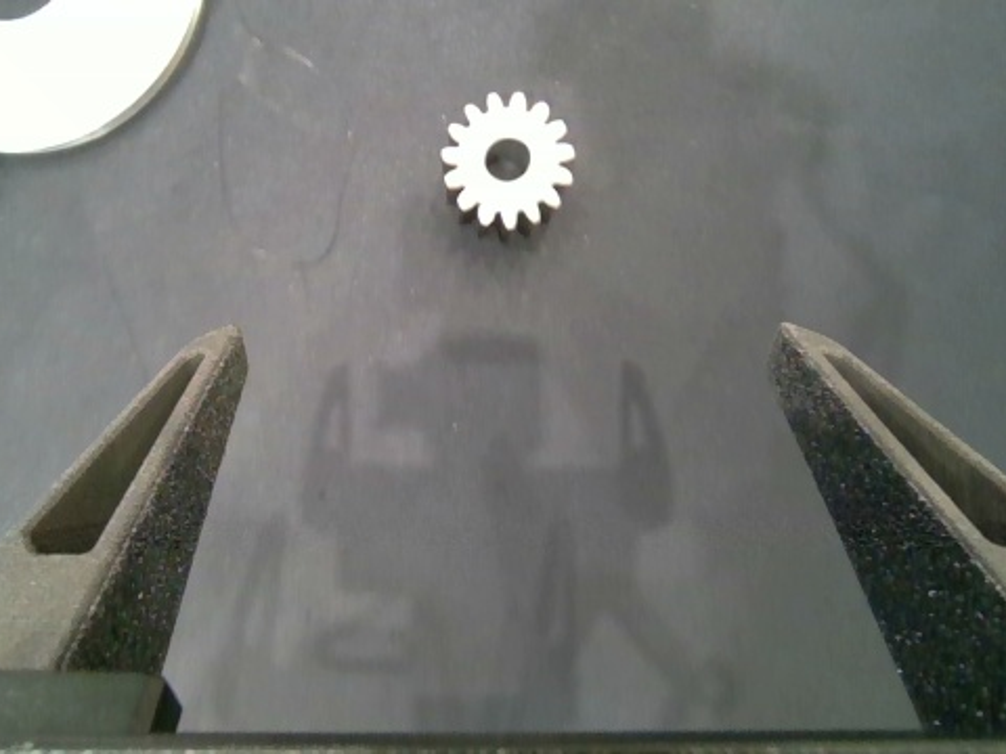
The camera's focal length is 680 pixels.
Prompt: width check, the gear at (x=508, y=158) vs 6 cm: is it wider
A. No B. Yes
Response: A

